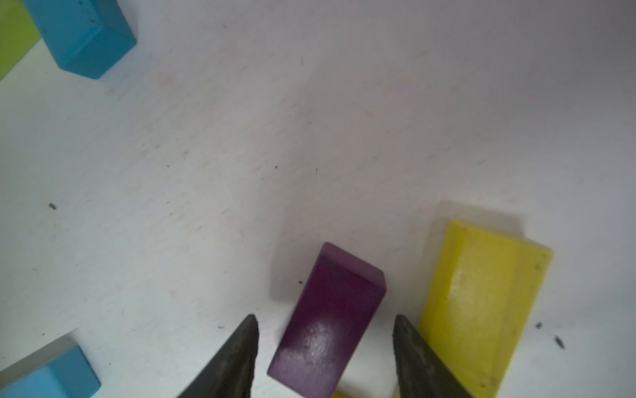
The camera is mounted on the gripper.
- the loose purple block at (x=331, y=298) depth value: 3.4 in
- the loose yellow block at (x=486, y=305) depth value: 3.1 in
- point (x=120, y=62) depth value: 4.2 in
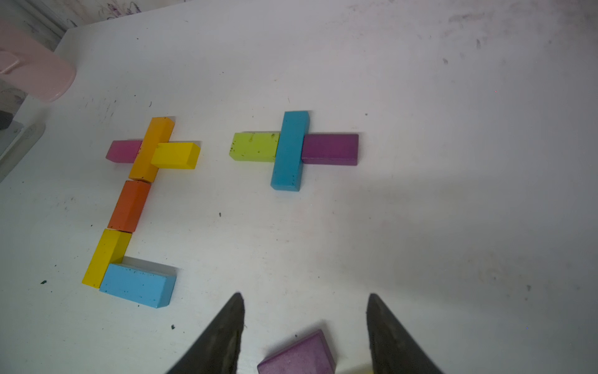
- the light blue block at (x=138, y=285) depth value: 8.9 in
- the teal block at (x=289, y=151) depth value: 9.3 in
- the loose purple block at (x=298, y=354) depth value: 6.7 in
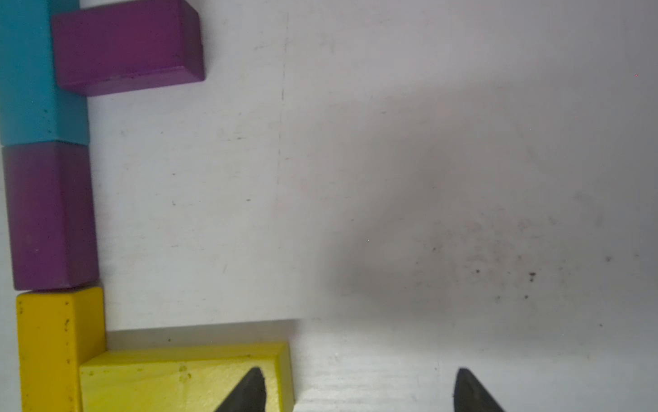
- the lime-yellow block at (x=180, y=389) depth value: 5.2 in
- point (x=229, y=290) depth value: 5.5 in
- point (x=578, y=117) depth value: 4.5 in
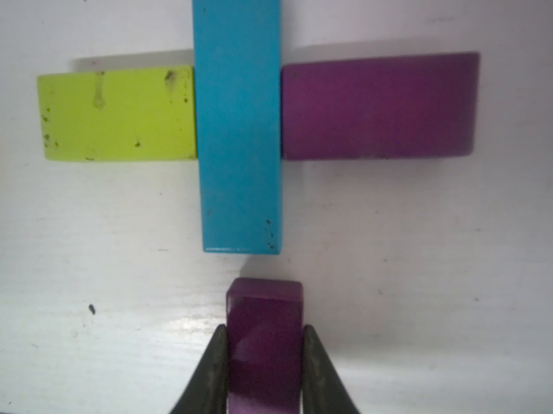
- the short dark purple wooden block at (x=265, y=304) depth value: 3.3 in
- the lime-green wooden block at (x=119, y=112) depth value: 3.1 in
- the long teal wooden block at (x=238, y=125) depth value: 3.1 in
